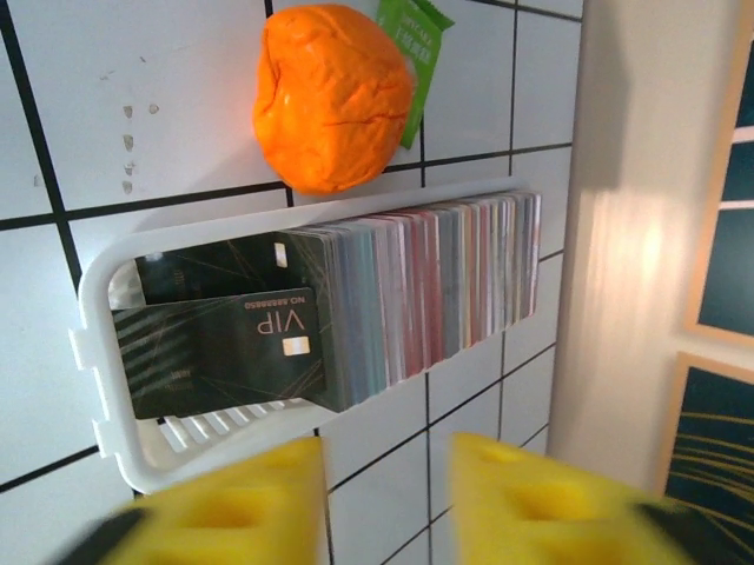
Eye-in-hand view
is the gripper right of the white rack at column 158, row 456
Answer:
yes
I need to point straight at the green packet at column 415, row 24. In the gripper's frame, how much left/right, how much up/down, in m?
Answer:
right by 0.018 m; up by 0.088 m
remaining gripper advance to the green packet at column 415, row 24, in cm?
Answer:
21.9 cm
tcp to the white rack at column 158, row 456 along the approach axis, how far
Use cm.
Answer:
6.5 cm
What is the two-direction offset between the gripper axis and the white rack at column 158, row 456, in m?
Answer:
left by 0.089 m; down by 0.069 m
